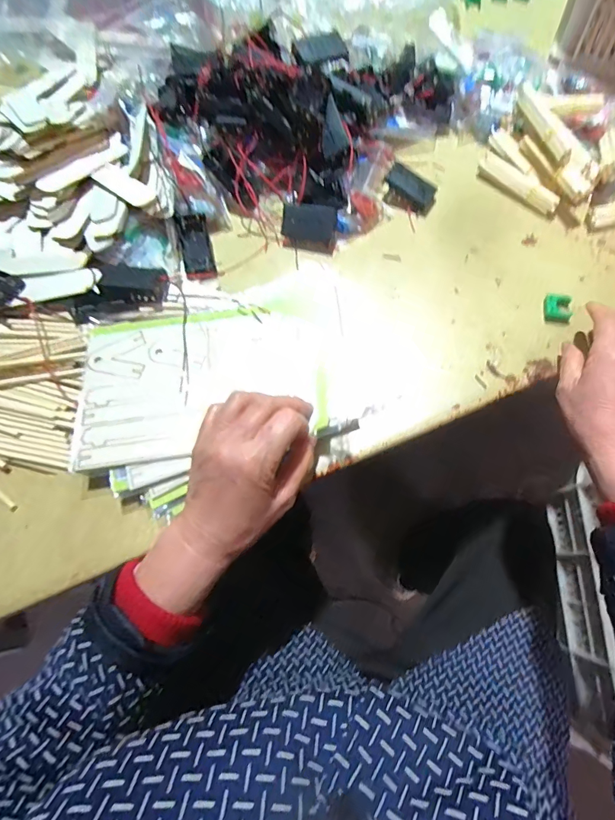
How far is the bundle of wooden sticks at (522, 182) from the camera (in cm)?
46.7
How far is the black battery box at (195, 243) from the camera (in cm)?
42.1
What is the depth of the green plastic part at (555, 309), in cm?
40.9
